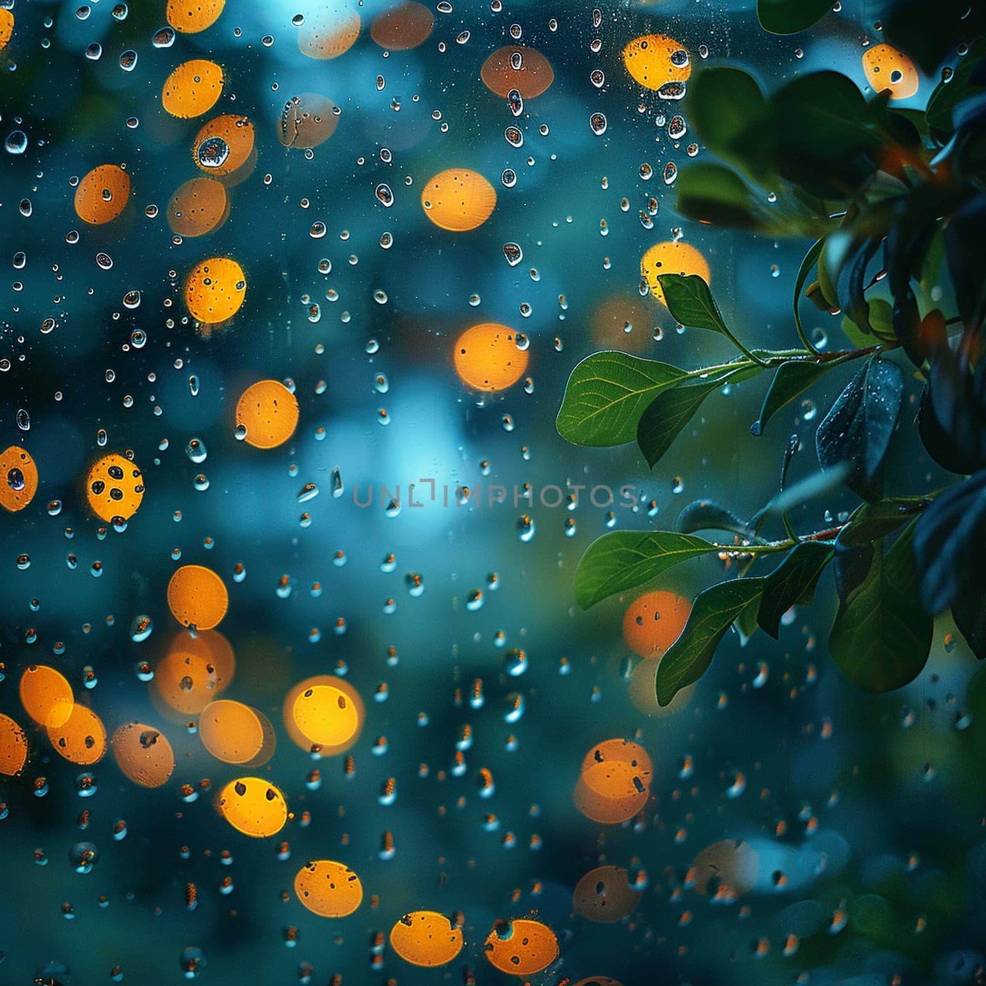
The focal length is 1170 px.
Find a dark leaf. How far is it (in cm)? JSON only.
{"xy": [911, 265], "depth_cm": 27.3}
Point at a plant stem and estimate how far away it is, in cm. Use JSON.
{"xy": [793, 355], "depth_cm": 35.2}
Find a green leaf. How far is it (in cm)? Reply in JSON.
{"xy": [882, 622], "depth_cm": 31.5}
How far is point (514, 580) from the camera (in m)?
0.460
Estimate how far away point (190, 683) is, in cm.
45.1
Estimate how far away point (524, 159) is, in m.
0.462
